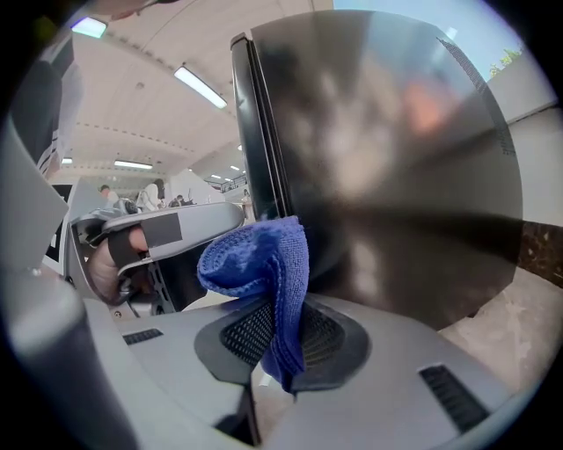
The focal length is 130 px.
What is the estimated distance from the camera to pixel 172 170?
395.8 cm

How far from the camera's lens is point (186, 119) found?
84.75 inches

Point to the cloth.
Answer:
(264, 254)

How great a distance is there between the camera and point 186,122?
7.316ft

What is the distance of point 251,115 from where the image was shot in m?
0.102

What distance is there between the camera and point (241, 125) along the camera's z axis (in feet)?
0.363

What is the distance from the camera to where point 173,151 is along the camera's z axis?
303.2 centimetres

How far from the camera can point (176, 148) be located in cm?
298.5

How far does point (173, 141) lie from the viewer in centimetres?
263.6
